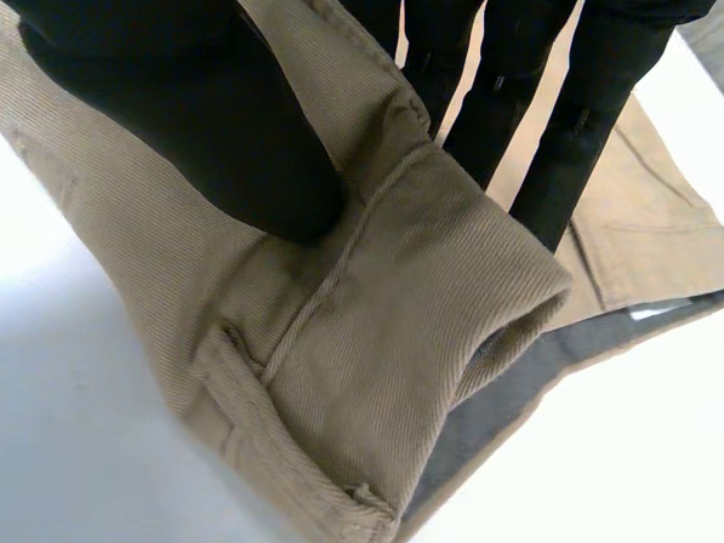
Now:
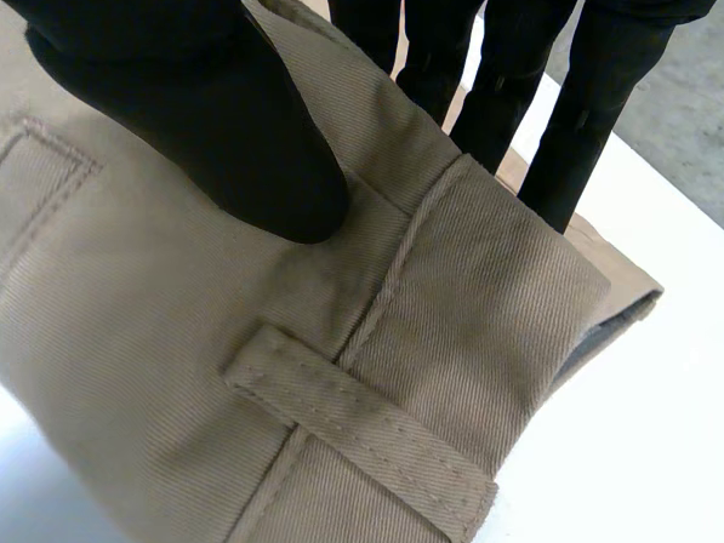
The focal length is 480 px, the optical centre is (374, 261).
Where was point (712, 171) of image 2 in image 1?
out of view
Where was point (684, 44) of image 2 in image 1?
out of view
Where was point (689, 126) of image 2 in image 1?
out of view
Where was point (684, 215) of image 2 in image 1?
out of view
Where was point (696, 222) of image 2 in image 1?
out of view
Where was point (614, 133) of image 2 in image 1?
out of view
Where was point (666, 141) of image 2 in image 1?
out of view
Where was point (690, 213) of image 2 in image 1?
out of view
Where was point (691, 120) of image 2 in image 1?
out of view
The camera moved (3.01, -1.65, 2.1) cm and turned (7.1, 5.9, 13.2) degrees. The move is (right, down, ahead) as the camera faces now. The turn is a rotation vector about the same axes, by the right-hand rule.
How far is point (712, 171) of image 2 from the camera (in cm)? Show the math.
Match in image 1: out of view, so can't triangulate
Depth by eye ≈ 55.3 cm
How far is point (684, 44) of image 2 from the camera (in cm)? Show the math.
Match in image 1: out of view, so can't triangulate
Depth by eye ≈ 54.1 cm
